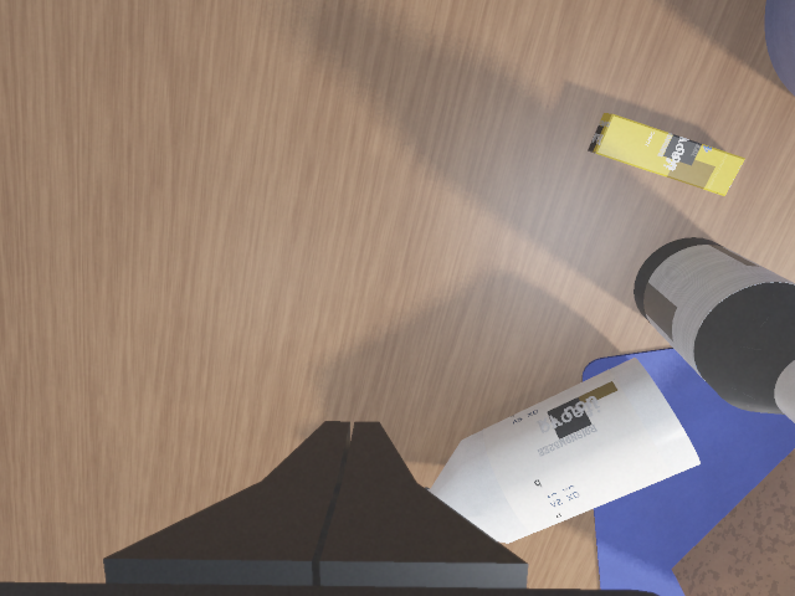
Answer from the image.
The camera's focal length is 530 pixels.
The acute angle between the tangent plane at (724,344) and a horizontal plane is 60 degrees.
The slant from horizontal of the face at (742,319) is 60 degrees.
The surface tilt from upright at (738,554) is 0 degrees.
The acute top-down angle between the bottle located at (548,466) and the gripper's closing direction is 33 degrees.
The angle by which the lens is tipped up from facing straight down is 21 degrees.
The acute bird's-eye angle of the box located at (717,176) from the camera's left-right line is 17 degrees.
